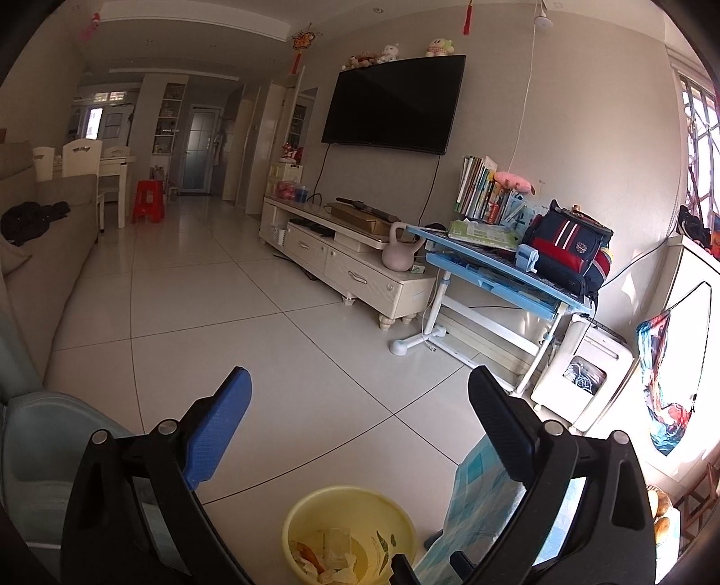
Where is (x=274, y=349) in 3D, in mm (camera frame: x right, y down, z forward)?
(-351, 240, 1112)

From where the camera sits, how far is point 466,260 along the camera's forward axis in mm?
1067

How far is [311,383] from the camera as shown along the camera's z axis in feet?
3.223

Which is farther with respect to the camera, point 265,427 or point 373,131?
point 373,131

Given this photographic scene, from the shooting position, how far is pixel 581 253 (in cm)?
68.4

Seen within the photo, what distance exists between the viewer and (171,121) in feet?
10.545

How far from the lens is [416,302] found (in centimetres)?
144.9

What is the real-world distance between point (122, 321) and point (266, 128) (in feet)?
10.788

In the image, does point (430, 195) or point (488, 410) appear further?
point (430, 195)

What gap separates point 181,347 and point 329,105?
2.325m

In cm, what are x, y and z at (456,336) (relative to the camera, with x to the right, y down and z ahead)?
(57.4, 25.8, 153.8)

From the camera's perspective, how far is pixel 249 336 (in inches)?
44.90

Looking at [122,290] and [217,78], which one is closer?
[122,290]

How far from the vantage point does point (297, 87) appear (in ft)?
8.156

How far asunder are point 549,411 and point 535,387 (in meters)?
0.155

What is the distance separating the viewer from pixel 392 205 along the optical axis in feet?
5.812

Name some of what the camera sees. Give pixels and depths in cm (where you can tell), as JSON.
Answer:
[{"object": "trash", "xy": [329, 558]}, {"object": "TV cabinet", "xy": [342, 266], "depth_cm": 160.2}]

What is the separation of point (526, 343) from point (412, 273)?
0.681 m
